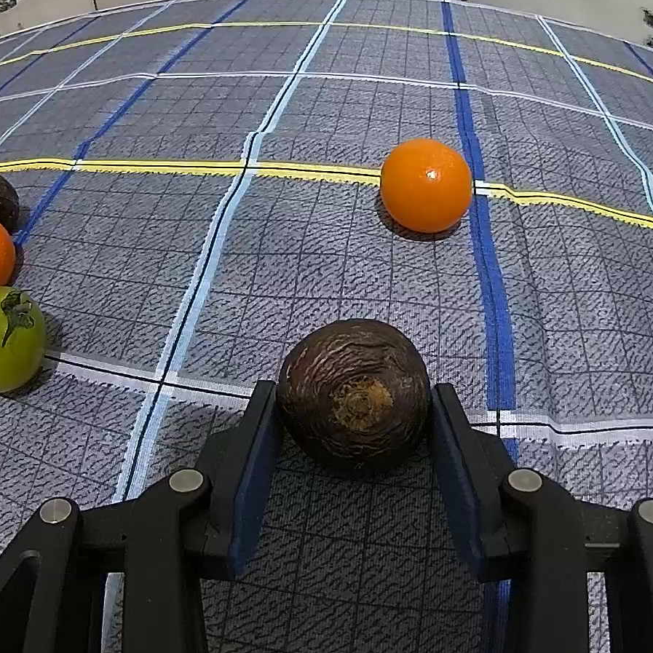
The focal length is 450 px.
Is it correct to say that the dark brown wrinkled fruit at (356, 393) sits nearer to the camera than the orange at (424, 184)?
Yes.

Suppose we store range-from-camera for the orange at (424, 184) and the dark brown wrinkled fruit at (356, 393). Which gets the minimum of the two ranges, the dark brown wrinkled fruit at (356, 393) or the orange at (424, 184)?
The dark brown wrinkled fruit.

